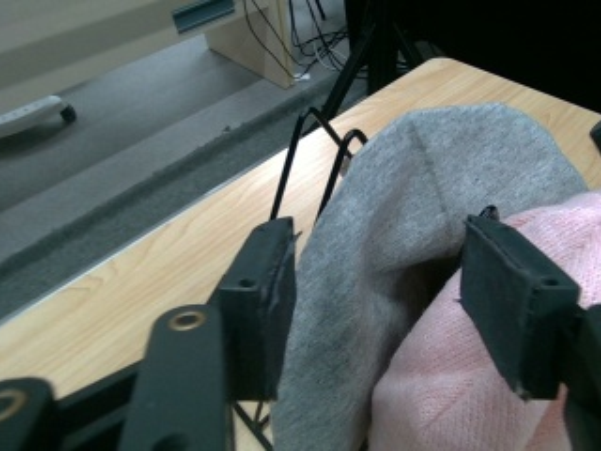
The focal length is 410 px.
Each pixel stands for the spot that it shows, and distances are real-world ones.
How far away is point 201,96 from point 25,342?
146.8cm

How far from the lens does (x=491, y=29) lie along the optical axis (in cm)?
105.4

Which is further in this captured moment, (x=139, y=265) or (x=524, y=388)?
(x=139, y=265)

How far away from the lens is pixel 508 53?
3.440 feet

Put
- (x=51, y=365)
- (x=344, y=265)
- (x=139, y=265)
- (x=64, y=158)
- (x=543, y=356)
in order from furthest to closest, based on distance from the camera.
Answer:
(x=64, y=158)
(x=139, y=265)
(x=51, y=365)
(x=344, y=265)
(x=543, y=356)

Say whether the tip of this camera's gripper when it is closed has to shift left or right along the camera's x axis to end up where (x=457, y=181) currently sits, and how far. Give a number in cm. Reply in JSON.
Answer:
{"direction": "right", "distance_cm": 3.5}

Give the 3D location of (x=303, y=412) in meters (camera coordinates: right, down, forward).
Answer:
(0.001, 0.065, 0.143)

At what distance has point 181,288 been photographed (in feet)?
1.123

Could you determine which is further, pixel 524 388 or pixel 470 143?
pixel 470 143

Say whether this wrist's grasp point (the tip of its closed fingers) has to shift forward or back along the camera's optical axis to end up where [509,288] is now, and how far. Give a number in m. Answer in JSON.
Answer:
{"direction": "back", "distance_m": 0.039}

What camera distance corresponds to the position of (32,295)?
1106 mm

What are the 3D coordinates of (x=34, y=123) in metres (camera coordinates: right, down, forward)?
(-0.940, -0.364, 1.535)

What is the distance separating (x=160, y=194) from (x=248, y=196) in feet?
3.201

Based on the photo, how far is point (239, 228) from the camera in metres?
0.378

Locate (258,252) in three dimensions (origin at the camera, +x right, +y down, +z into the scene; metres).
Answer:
(-0.009, 0.006, 0.087)

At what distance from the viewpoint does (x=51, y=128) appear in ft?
5.257

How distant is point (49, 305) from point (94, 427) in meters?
0.329

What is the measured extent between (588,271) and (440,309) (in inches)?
1.73

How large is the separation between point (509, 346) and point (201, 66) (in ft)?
6.370

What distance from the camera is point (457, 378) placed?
4.29 inches

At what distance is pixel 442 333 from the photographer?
118mm

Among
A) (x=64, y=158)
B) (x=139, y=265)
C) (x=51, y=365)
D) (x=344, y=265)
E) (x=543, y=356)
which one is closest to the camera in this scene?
(x=543, y=356)

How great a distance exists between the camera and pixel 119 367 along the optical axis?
11.93 inches

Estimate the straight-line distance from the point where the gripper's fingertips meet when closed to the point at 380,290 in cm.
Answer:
4.2

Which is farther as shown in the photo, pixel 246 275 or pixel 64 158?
pixel 64 158

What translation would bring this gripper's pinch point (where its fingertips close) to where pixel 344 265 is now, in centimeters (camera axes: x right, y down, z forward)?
(-0.6, 0.6, 2.1)

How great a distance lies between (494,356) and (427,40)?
54.13 inches
